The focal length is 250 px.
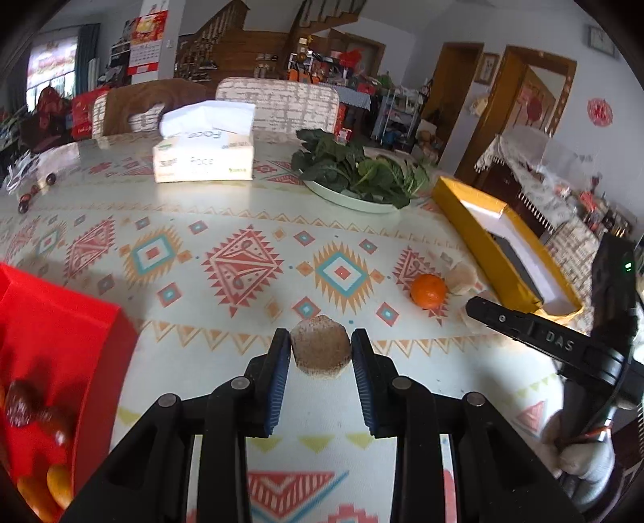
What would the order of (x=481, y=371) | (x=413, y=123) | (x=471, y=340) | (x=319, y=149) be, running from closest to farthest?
(x=481, y=371)
(x=471, y=340)
(x=319, y=149)
(x=413, y=123)

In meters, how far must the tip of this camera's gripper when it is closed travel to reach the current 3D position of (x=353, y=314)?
0.075

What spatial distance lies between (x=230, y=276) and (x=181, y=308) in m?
0.050

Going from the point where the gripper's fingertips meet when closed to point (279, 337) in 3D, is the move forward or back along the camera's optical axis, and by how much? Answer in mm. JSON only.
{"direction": "back", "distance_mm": 24}

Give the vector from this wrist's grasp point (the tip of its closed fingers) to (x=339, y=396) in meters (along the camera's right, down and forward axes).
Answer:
(0.013, 0.049, 0.019)

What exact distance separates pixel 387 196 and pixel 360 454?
280mm

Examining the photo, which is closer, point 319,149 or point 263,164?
point 319,149

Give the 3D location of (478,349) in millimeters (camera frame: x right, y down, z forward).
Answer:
(155, 77, 200)

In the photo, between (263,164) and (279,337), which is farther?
(263,164)

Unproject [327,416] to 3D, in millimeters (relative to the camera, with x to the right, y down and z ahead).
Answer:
(4, 92, 139)

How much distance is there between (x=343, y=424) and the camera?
0.136m

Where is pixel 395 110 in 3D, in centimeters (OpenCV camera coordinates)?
(113.5, -246.4, 308.5)

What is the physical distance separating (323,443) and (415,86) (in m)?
4.612

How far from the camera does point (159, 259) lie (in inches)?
7.56

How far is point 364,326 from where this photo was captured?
0.195m

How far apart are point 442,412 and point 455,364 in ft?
0.491

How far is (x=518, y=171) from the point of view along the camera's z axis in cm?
108.2

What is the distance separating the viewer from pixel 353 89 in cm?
213.7

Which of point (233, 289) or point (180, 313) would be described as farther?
point (233, 289)

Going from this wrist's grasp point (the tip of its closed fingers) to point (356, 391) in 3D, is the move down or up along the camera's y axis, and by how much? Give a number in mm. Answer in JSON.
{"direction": "down", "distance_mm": 47}

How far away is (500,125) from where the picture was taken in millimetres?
1762

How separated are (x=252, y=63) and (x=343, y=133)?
1.835m

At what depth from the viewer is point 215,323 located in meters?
0.167

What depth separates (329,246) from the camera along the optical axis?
0.255 m

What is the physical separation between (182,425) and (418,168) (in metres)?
0.380

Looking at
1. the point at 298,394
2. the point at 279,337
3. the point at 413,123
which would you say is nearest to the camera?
the point at 279,337

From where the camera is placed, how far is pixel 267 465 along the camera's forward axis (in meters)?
0.108
